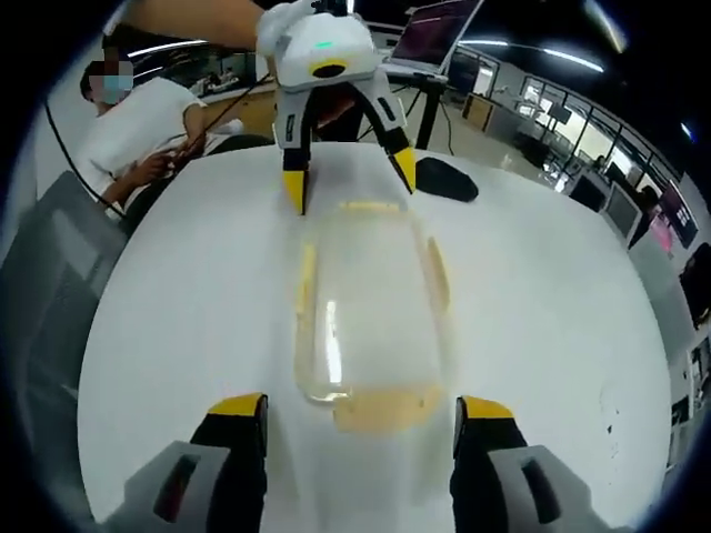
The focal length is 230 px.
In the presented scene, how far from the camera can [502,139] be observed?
10.340 ft

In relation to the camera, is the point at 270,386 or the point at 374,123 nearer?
the point at 270,386

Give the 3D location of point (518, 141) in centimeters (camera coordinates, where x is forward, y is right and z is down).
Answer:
(306.5, 309.0, -273.9)

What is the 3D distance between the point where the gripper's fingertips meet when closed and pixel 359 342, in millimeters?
36

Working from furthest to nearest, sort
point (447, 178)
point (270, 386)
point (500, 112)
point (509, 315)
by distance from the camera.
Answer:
point (500, 112), point (447, 178), point (509, 315), point (270, 386)

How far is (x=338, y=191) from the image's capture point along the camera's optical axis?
263mm

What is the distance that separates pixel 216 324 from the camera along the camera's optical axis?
156mm

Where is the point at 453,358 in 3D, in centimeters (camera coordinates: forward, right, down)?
(15.6, 7.1, 5.5)

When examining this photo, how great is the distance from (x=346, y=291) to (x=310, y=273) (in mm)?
34

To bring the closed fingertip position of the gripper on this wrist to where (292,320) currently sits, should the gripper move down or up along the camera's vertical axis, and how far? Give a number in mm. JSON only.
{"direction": "up", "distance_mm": 28}

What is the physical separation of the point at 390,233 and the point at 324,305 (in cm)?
10.1

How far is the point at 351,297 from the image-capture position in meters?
0.180

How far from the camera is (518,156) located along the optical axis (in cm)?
292.0

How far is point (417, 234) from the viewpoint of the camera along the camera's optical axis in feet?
0.747

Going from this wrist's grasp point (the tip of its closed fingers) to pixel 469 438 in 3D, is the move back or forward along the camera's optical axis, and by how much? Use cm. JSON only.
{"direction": "back", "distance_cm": 6.0}

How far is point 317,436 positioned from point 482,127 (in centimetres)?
491.3

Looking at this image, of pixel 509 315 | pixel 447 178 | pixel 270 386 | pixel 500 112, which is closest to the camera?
pixel 270 386

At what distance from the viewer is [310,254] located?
0.661 feet

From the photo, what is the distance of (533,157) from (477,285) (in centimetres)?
468.1

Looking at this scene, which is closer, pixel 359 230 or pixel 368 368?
pixel 368 368

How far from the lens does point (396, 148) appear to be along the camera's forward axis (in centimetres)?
18.8

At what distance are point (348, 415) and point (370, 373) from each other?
0.105ft

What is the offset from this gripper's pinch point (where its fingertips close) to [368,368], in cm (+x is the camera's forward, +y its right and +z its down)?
(2.1, -0.4, 0.1)

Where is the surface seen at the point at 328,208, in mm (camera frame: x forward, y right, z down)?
(243, -32, -82)

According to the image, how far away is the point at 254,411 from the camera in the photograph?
0.085 metres

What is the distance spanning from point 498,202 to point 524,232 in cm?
6.6

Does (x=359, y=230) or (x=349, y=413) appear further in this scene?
(x=359, y=230)
